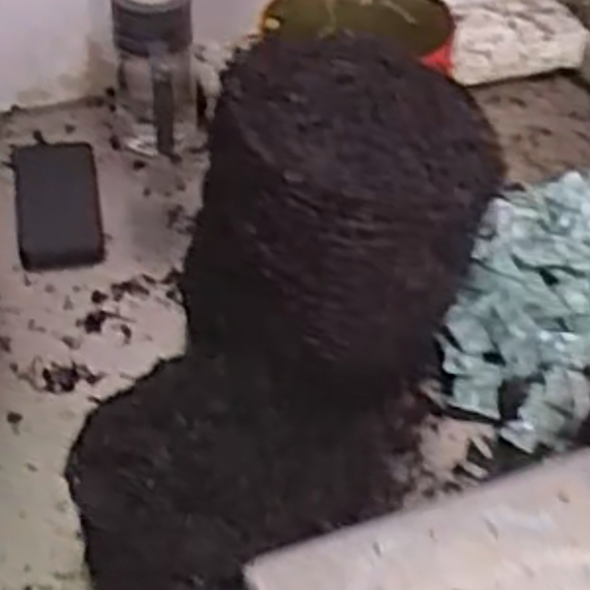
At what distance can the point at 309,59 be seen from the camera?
0.879 meters

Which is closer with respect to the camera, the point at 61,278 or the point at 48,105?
the point at 61,278

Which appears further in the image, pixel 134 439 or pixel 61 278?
pixel 61 278

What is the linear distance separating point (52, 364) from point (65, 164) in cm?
26.8

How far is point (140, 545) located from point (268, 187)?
0.808ft

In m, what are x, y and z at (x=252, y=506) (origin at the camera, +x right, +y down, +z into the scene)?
(-0.028, 0.140, 0.783)

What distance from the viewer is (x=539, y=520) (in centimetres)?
65.4

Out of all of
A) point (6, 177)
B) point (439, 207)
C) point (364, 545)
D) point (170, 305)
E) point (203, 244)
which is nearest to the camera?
point (364, 545)

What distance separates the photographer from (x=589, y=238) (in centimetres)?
101.4

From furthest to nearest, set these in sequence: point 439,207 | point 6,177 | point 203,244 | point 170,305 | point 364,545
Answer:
point 6,177, point 170,305, point 203,244, point 439,207, point 364,545

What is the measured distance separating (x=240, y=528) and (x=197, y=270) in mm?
248

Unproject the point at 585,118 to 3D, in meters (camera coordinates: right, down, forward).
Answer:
(0.288, -0.174, 1.213)

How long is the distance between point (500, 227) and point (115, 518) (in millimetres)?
438

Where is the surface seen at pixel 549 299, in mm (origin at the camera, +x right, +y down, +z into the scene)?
(205, 4, 969)

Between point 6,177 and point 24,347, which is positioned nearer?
point 24,347

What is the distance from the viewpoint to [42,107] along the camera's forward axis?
1184 millimetres

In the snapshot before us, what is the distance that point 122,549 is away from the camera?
2.475 ft

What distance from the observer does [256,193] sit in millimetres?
798

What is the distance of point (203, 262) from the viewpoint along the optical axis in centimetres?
91.9

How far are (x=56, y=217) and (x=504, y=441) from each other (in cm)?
45.6

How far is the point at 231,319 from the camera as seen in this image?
0.909 metres

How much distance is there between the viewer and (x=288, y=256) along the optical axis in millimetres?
809

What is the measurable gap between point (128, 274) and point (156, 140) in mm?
172
